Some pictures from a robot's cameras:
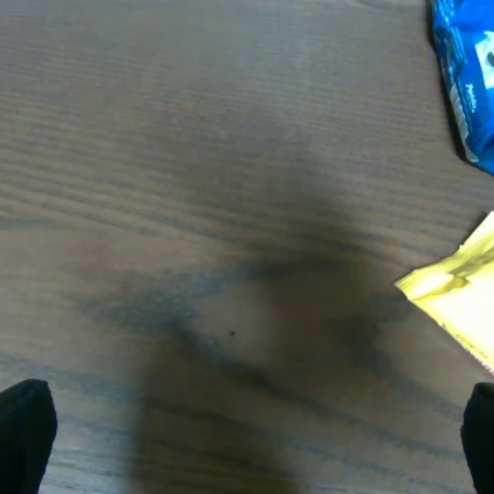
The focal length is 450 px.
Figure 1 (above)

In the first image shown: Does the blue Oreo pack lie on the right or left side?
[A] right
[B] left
[A] right
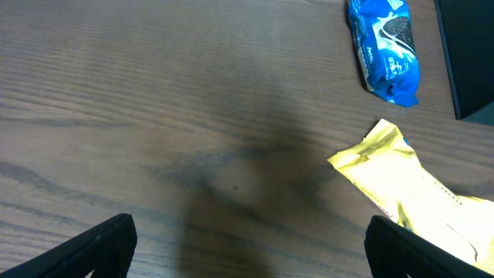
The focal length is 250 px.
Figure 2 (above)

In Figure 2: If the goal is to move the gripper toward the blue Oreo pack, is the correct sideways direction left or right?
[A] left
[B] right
[B] right
